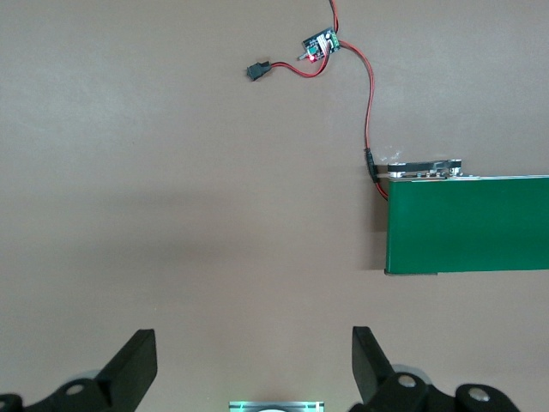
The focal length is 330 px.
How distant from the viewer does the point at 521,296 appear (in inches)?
23.91

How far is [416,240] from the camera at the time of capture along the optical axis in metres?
0.514

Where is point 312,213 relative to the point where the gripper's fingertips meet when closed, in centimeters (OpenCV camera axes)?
(7.2, -5.6, 41.7)

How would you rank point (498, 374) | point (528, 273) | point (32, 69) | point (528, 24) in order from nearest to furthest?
point (528, 24)
point (32, 69)
point (528, 273)
point (498, 374)

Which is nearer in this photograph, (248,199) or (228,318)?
(248,199)

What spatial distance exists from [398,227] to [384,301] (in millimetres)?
179

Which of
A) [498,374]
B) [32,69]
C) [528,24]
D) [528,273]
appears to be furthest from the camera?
[498,374]

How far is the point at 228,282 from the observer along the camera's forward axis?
2.021ft

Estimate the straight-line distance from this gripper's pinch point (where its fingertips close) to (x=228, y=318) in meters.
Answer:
0.498

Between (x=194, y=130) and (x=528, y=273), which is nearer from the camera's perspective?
(x=194, y=130)

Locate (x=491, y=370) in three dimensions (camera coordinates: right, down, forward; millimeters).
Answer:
(420, 314, 645)

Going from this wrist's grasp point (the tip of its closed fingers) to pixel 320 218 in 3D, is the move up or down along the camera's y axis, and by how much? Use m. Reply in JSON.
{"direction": "up", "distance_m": 0.047}

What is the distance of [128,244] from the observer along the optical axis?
23.74 inches

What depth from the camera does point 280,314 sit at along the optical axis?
62.9 cm

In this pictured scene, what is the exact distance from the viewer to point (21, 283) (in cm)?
62.6

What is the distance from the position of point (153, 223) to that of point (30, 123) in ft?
0.860

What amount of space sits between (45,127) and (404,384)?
658 millimetres

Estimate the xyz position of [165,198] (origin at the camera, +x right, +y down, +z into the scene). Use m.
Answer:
(-0.196, -0.019, 0.582)

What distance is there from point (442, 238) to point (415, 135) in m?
0.173

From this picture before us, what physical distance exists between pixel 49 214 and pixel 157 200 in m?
0.202

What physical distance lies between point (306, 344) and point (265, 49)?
1.749 ft

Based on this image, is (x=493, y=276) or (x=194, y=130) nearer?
(x=194, y=130)

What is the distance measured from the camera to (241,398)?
2.218ft

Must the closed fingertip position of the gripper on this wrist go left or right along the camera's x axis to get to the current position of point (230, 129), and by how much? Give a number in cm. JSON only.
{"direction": "left", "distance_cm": 6.7}

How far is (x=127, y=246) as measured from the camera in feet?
1.983

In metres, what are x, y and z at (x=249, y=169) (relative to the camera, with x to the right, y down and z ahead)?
(-0.048, -0.068, 0.566)

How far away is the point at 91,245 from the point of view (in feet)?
1.987
